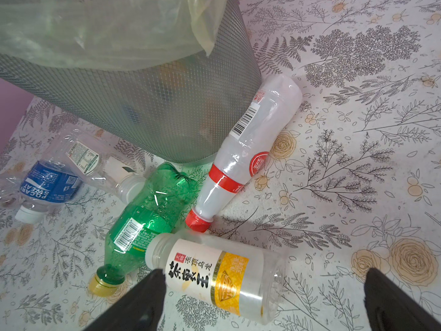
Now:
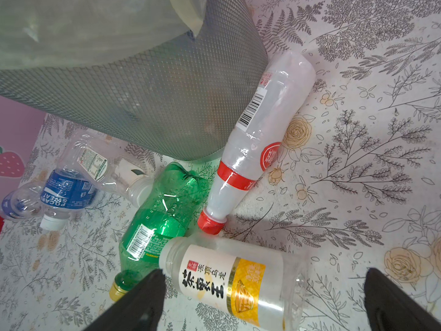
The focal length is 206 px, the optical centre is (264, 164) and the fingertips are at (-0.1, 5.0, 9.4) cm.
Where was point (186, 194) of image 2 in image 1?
[175, 194]
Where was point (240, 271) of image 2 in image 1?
[225, 263]
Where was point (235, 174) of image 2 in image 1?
[226, 177]
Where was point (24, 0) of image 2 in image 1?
[80, 16]
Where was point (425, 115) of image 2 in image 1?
[390, 140]
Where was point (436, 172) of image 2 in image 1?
[396, 187]
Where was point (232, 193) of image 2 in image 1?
[221, 194]
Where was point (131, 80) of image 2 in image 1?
[144, 86]
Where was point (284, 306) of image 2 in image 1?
[263, 295]
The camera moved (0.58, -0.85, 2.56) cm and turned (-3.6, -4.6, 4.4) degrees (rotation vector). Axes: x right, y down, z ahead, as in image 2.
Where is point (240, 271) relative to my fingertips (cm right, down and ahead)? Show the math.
Same point in image 1: (225, 263)
Lens distortion: small
Corrected for the turn = (225, 263) rotated by (3.6, 4.6, -4.4) degrees = (250, 249)
Parallax in y = 249 - 271 = -22 px
Pixels from centre = 249 - 164 = 85 px
Depth = (focal length · move down - pixels from centre · move ahead) / parallax = (206 · (-0.85) - 85 · 2.56) / (-22) = (-175.1 - 217.6) / (-22) = -392.7 / (-22) = 17.8 cm
Right of the camera ≈ -2.1 cm
Down from the camera ≈ 8.7 cm
From the fingertips = (right, down, depth) - fingertips = (-2.1, 8.7, 17.8) - (-0.1, 5.0, 9.4) = (-2.0, 3.7, 8.4) cm
Would closing now pinch that exact spot? no
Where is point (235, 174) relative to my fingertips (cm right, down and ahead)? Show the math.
Same point in image 1: (226, 177)
Lens distortion: small
Corrected for the turn = (226, 177) rotated by (3.6, 4.6, -4.4) degrees = (244, 166)
Parallax in x = 244 - 235 = 9 px, too small to triangulate
Depth by eye ≈ 21.8 cm
Right of the camera = (x - centre x) · depth / focal length = (235 - 264) · 21.8 / 206 = -3.1 cm
Down from the camera = (y - centre y) · depth / focal length = (174 - 164) · 21.8 / 206 = 1.1 cm
From the fingertips = (right, down, depth) - fingertips = (-3.1, 1.1, 21.8) - (-0.1, 5.0, 9.4) = (-3.0, -3.9, 12.4) cm
Would closing now pinch that exact spot? no
